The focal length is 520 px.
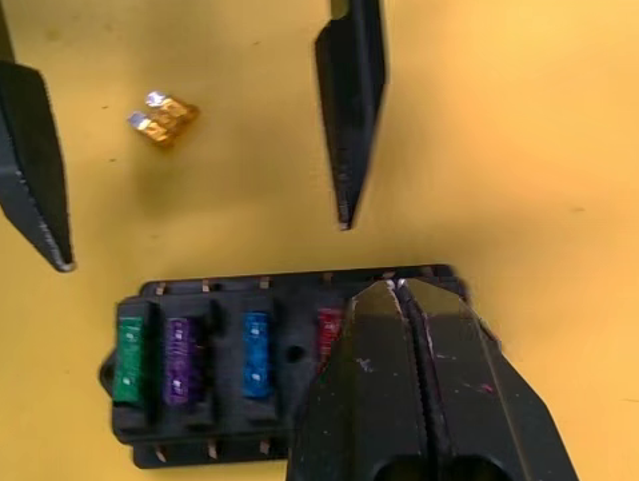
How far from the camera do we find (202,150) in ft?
0.573

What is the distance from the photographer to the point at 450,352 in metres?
0.068

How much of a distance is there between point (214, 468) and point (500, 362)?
0.107 meters

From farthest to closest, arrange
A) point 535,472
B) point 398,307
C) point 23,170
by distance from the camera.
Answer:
1. point 23,170
2. point 398,307
3. point 535,472

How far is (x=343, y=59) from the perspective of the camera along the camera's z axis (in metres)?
0.124

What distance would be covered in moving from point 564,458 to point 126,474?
12.8 centimetres

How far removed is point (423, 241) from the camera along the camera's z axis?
159mm

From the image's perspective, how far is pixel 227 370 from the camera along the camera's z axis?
0.140 m

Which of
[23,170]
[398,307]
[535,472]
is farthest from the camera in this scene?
[23,170]

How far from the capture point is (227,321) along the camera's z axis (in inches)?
5.67

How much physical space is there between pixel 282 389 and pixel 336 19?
9.5cm

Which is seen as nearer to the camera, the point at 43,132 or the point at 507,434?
the point at 507,434

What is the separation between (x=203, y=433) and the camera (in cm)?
13.5

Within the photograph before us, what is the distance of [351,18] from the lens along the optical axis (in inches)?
4.81

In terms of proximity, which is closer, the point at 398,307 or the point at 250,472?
the point at 398,307

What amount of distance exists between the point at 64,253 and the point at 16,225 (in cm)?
1.2

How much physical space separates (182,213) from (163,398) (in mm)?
60

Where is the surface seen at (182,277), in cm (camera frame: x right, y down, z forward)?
(-4.2, 1.1, 16.1)

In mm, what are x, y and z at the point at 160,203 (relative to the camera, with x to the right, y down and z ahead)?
(-51, -12, 170)

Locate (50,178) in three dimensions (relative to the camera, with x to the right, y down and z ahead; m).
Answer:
(-0.066, -0.015, 0.129)

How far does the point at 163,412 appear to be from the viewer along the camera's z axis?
0.447 feet

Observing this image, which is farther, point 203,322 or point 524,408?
point 203,322
